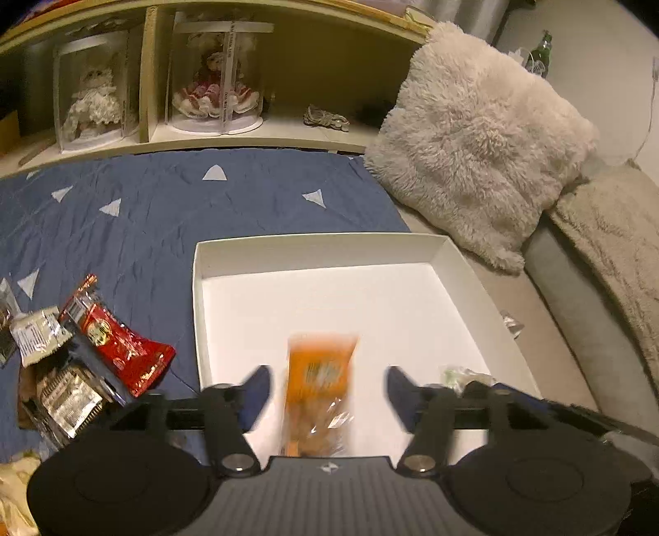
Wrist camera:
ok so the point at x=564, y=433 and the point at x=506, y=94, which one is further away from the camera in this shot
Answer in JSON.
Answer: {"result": "point at x=506, y=94"}
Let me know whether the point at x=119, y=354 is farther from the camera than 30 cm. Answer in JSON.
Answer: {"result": false}
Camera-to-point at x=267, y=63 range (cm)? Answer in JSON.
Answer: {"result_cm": 54.8}
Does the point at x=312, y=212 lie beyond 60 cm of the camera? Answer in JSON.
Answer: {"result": false}
